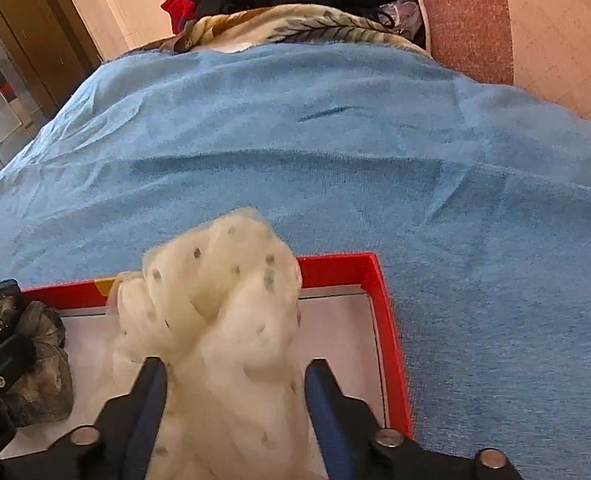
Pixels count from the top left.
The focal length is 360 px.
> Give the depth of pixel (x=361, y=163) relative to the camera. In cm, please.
24.1
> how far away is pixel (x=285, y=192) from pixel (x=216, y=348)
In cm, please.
14.4
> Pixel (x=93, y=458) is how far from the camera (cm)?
5.9
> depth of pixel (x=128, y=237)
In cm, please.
24.3
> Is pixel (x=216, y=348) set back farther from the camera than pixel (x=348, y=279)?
Nope
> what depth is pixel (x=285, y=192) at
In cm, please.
24.4
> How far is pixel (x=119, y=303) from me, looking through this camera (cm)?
14.0
